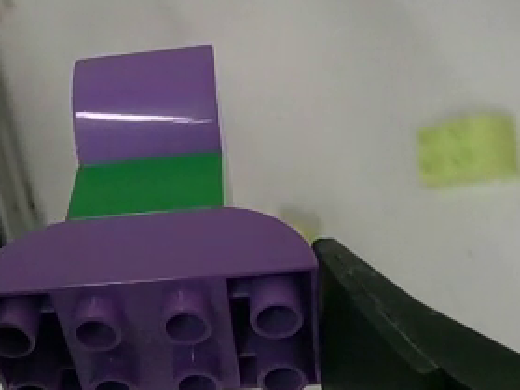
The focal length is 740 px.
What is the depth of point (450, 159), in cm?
38.6
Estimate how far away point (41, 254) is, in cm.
13.6
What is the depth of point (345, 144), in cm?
44.6
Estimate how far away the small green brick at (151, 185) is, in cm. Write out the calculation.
Actual size ≈ 3.1 cm
Opposite edges: (73, 193), (223, 179)
Size in pixels = √((223 − 73)² + (193 − 179)²) = 151 px
Depth = focal length × actual size ÷ size in pixels = 740 × 3.1 ÷ 151 = 15.2 cm
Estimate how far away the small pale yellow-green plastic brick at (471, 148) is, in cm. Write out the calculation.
Actual size ≈ 5.0 cm
Opposite edges: (419, 154), (517, 143)
Size in pixels = √((517 − 419)² + (154 − 143)²) = 99 px
Depth = focal length × actual size ÷ size in pixels = 740 × 5.0 ÷ 99 = 37.4 cm
